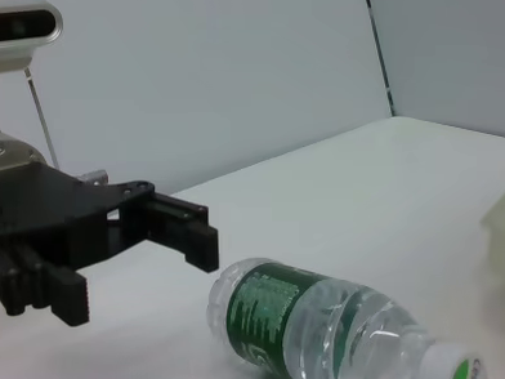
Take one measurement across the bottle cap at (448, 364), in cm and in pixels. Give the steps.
Real span ≈ 2.8 cm
Edge pixels: (420, 364), (483, 364)
Span in the image = 483 − 420 = 63 px
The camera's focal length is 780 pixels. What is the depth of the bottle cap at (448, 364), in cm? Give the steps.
Depth = focal length × real span ÷ span in the image = 780 × 2.8 ÷ 63 = 34.7 cm
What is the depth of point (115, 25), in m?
0.853
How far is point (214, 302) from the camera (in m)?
0.470
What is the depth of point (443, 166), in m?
0.752
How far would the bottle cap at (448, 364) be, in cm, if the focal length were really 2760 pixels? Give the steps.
Depth = focal length × real span ÷ span in the image = 2760 × 2.8 ÷ 63 = 122.7 cm
